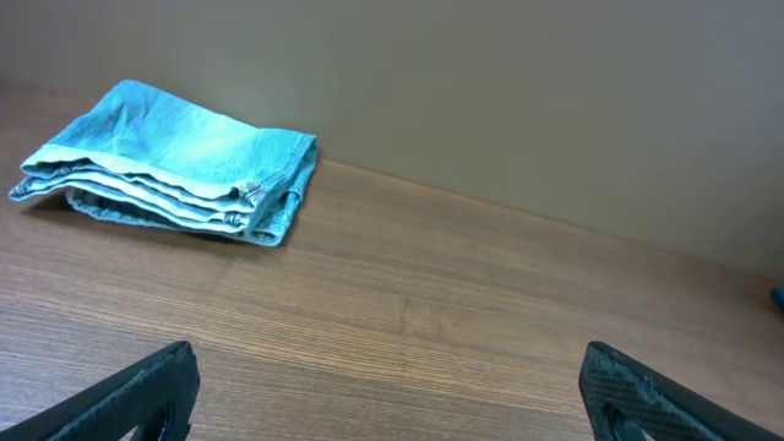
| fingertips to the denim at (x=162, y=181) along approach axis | 26 cm. |
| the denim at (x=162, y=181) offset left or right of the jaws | Left 20 cm. |
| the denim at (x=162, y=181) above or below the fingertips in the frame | Above. |
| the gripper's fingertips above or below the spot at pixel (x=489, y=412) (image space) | Above. |
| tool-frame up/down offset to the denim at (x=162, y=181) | Down 5 cm. |
